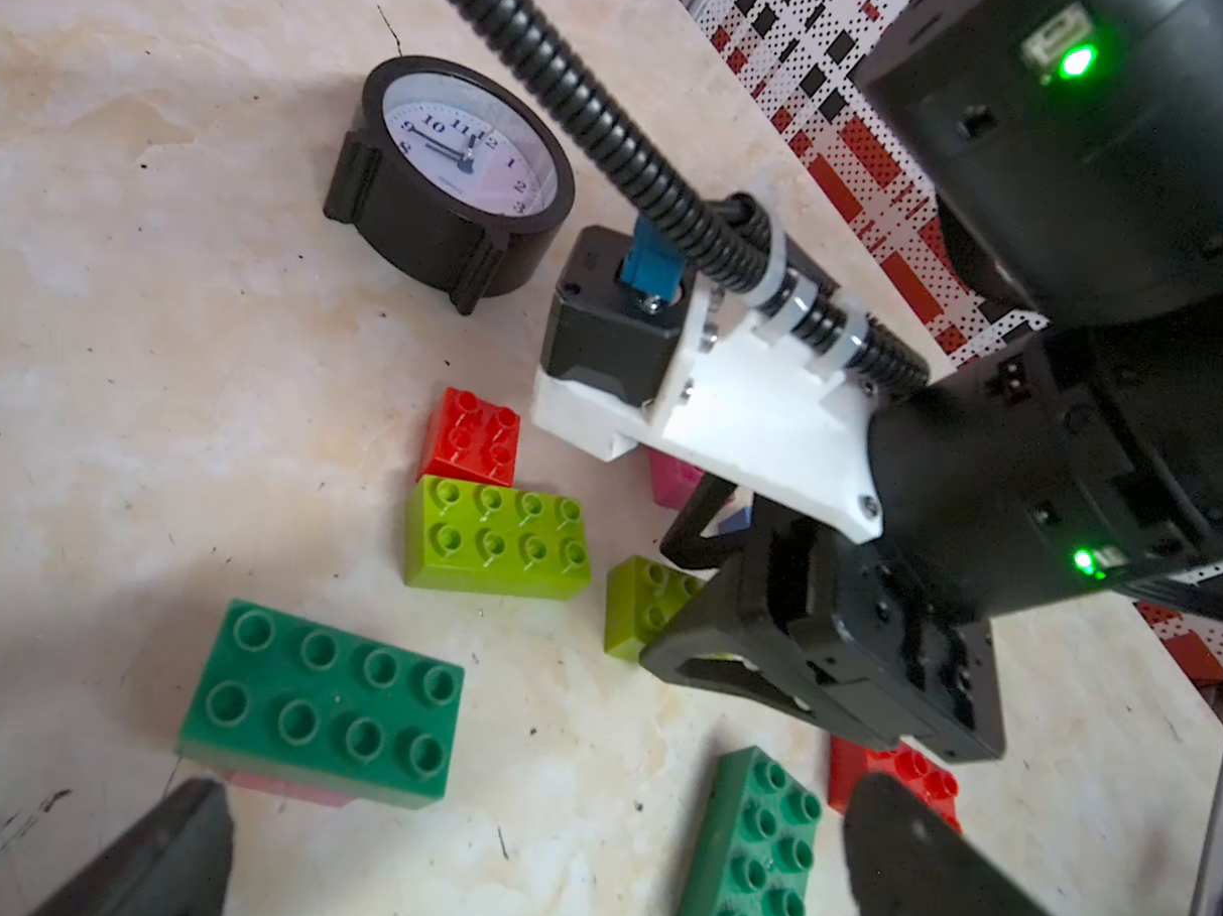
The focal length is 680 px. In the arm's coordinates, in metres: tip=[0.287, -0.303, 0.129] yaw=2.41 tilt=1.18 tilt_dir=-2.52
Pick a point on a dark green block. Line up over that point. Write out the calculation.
Dark green block: at (324, 704)
Where the gripper would land: (327, 895)
Gap right in the picture ≈ -0.016 m
Gap up in the picture ≈ 0.033 m
Picture right, in the arm's axes = (cos(yaw), sin(yaw)) = (cos(2.41), sin(2.41)) = (-0.744, 0.668)
Picture up, in the arm's axes = (-sin(yaw), cos(yaw)) = (-0.668, -0.744)
Move = gap right * picture right + gap up * picture up = -0.016 * (-0.744, 0.668) + 0.033 * (-0.668, -0.744) = (-0.010, -0.035) m
Target = tip + move = (0.287, -0.303) + (-0.010, -0.035) = (0.277, -0.338) m
Distance to move = sqrt((-0.010)^2 + (-0.035)^2) = 0.036 m
Lined up to begin with (within 0.02 m)? 0.036 >= 0.02, so no
